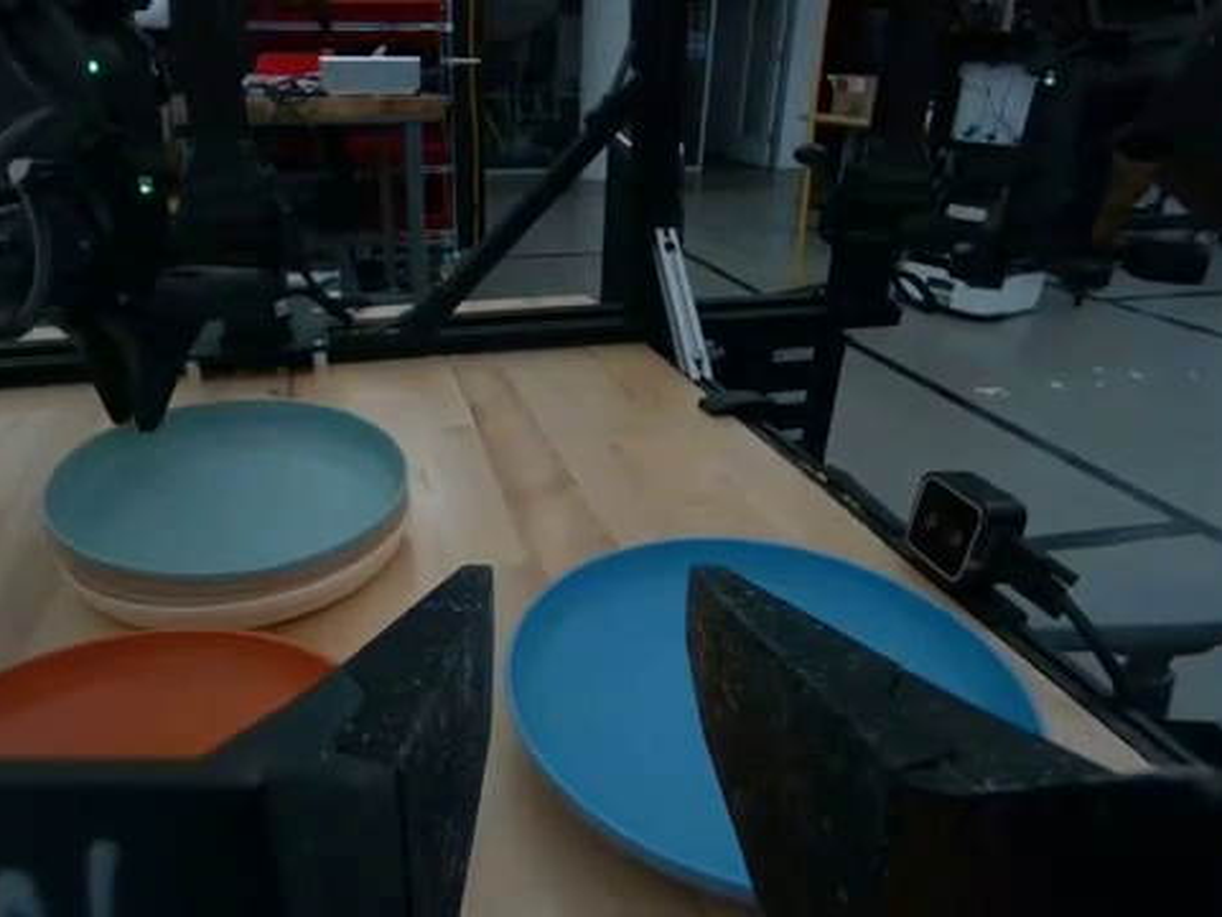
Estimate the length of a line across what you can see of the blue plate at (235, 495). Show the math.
Physical size: about 17.9 cm
Edges: (48, 503), (406, 478)
Apparent size = sqrt((406 - 48)^2 + (503 - 478)^2) = 359 px
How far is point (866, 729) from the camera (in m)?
0.064
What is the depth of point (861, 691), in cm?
7.1
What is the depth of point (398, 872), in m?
0.058
